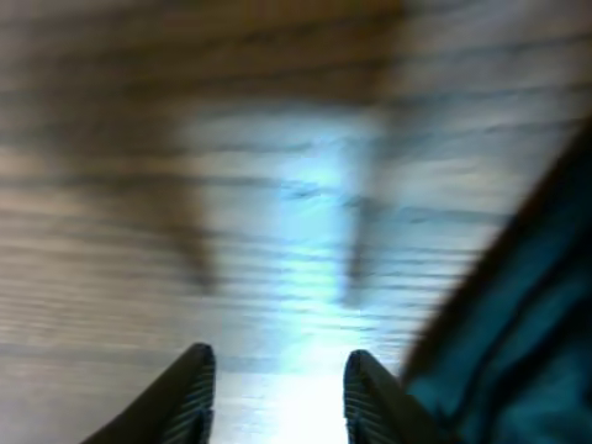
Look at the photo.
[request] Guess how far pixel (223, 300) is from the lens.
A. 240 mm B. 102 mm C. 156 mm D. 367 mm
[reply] B
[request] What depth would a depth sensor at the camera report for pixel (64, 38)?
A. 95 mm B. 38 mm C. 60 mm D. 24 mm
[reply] C
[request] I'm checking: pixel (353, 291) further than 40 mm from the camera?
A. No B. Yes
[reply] B
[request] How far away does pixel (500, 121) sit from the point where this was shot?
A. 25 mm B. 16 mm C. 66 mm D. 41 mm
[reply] C
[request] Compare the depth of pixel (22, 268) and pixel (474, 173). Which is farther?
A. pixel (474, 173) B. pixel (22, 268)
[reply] B
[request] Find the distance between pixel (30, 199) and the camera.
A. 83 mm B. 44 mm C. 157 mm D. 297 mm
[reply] A
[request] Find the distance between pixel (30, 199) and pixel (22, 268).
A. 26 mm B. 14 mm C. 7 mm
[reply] A
